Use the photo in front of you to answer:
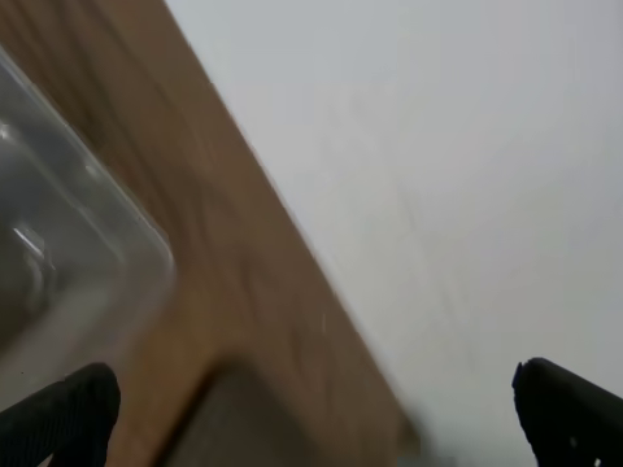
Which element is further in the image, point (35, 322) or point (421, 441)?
point (421, 441)

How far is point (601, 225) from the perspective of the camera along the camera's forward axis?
39.0cm

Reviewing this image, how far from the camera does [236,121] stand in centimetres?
44.8

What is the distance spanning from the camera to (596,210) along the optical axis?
382mm

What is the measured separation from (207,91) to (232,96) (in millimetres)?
30

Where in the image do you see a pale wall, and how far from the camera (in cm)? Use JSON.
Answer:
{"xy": [484, 155], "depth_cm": 38.4}

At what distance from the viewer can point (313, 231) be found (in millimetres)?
526

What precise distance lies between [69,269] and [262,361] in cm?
21.4

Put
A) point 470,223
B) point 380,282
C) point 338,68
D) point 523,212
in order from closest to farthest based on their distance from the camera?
1. point 338,68
2. point 523,212
3. point 470,223
4. point 380,282

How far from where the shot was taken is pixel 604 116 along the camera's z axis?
1.084ft

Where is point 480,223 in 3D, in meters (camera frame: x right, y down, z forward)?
(0.175, -0.010, 0.434)

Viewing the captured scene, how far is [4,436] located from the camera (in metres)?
0.06

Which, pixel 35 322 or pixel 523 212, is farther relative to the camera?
pixel 523 212

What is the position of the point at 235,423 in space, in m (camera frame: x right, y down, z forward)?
(-0.069, 0.172, 0.379)

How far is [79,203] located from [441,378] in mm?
552

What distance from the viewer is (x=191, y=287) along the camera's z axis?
364 millimetres

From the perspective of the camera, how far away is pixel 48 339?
26.5cm

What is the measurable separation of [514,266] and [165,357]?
0.36 metres
